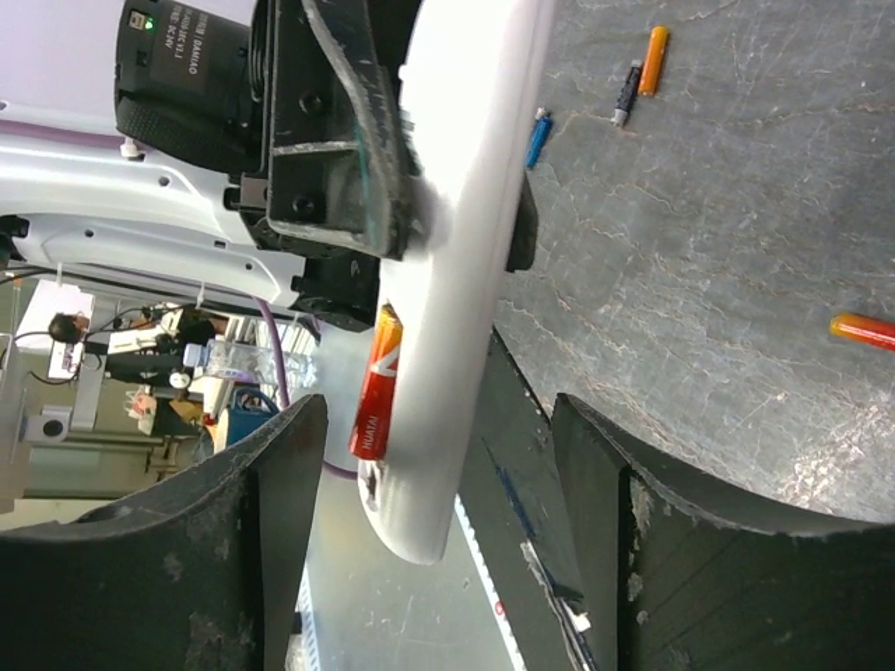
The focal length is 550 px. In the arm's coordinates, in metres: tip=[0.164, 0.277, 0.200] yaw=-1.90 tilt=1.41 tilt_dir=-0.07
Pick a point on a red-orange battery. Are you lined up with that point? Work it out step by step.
Red-orange battery: at (375, 385)
Going straight down, the gripper lands at: (436, 403)
Offset right in the picture ≈ 0.000 m
Offset up in the picture ≈ 0.002 m
Picture right, in the arm's axes = (cos(yaw), sin(yaw)) = (cos(-1.90), sin(-1.90)) = (-0.323, -0.946)
Picture up, in the arm's axes = (-sin(yaw), cos(yaw)) = (0.946, -0.323)
Move = offset right × picture right + offset up × picture up = 0.000 × (-0.323, -0.946) + 0.002 × (0.946, -0.323) = (0.002, -0.001) m
New position = tip + move = (0.164, 0.277) + (0.002, -0.001) = (0.166, 0.276) m
Distance to move = √(0.002² + (-0.001)²) = 0.002 m
Lined up (within 0.02 m)? 0.002 < 0.02, so yes
